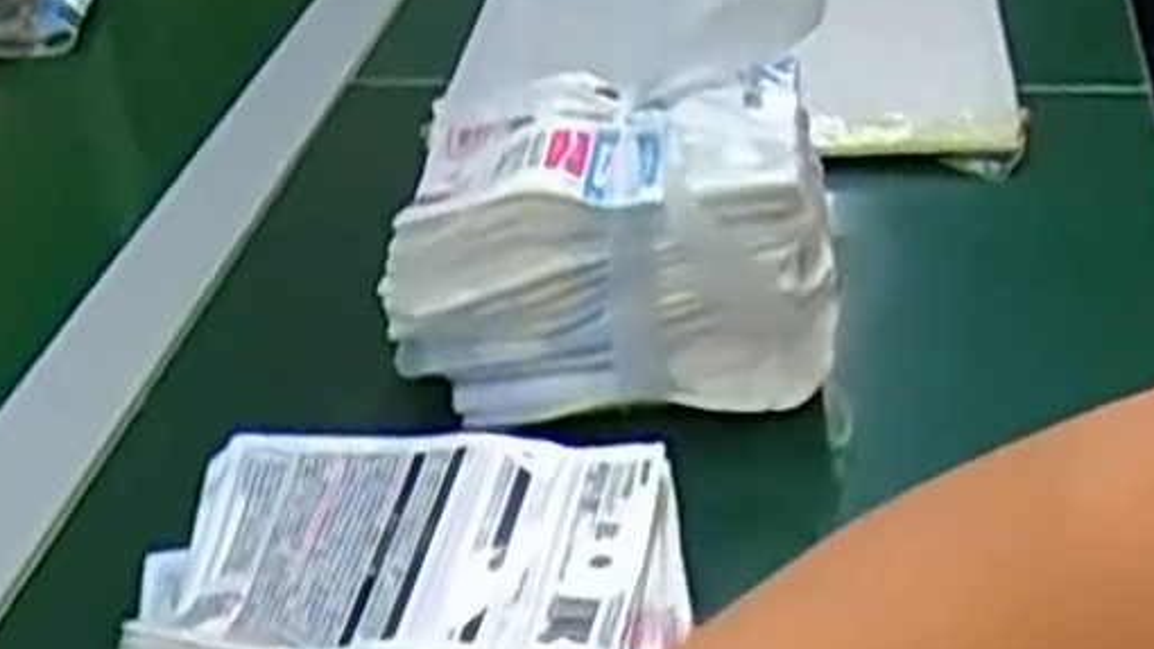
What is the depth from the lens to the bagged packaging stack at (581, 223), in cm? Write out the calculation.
Edge pixels: (385, 254), (836, 254)
True span parallel to the image plane ~ 16.5 cm
Apparent span = 836 - 385 = 451 px
Focal length ~ 1640 px
Depth = focal length * true span / apparent span = 1640 * 16.5 / 451 = 60.0 cm
